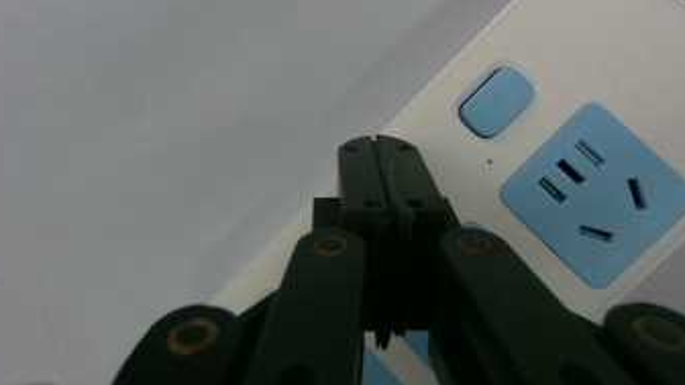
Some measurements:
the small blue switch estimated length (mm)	19
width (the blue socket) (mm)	33
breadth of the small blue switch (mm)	12
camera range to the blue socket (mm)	108
